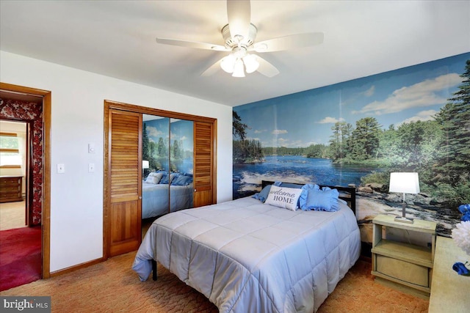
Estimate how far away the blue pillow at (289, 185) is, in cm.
332.0
